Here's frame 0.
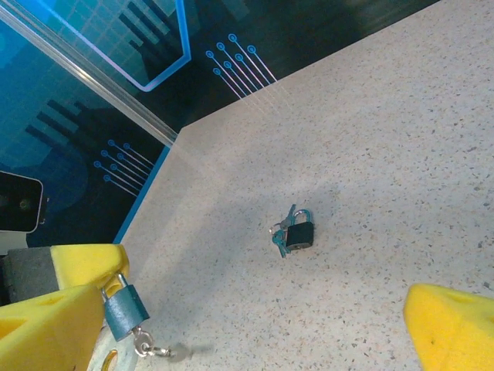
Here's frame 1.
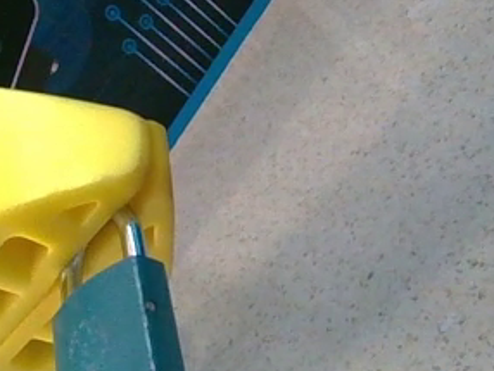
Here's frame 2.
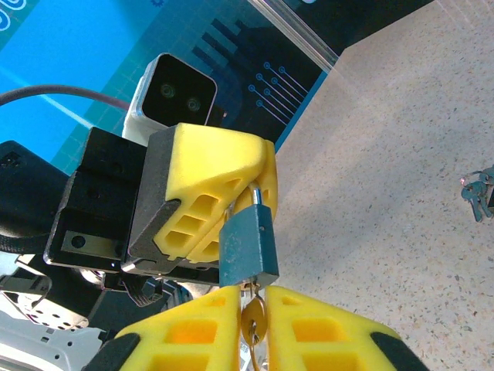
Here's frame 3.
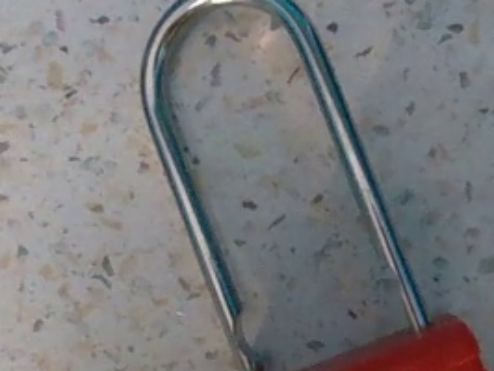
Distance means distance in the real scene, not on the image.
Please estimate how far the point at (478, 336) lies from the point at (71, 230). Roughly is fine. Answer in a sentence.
The real-world distance between the point at (478, 336) and the point at (71, 230) is approximately 0.07 m.
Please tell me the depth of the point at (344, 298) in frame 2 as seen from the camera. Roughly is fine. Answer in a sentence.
Seen from the camera, the point at (344, 298) in frame 2 lies at a depth of 0.31 m.
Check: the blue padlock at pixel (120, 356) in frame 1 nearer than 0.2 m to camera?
Yes.
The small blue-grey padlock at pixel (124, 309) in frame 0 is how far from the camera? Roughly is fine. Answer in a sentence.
The small blue-grey padlock at pixel (124, 309) in frame 0 sits 0.18 m from the camera.
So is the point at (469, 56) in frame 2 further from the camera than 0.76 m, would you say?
No.
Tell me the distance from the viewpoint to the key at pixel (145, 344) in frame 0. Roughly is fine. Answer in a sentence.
Measured from the camera, the key at pixel (145, 344) in frame 0 is 0.18 m away.
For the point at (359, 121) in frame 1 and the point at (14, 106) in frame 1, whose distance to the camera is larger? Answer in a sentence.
As for the point at (359, 121) in frame 1 and the point at (14, 106) in frame 1, the farther away is the point at (359, 121) in frame 1.
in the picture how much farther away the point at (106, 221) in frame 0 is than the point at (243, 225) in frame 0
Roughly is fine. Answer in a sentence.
The depth of the point at (106, 221) in frame 0 minus the depth of the point at (243, 225) in frame 0 comes out to 0.35 m.
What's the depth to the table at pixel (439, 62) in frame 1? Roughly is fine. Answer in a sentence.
In camera coordinates, the table at pixel (439, 62) in frame 1 has a depth of 0.47 m.
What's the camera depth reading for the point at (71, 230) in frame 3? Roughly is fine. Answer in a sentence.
The distance from the camera to the point at (71, 230) in frame 3 is 0.12 m.
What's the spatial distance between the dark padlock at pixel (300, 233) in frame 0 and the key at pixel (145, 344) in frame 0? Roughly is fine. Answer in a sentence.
The distance of the dark padlock at pixel (300, 233) in frame 0 from the key at pixel (145, 344) in frame 0 is about 0.21 m.
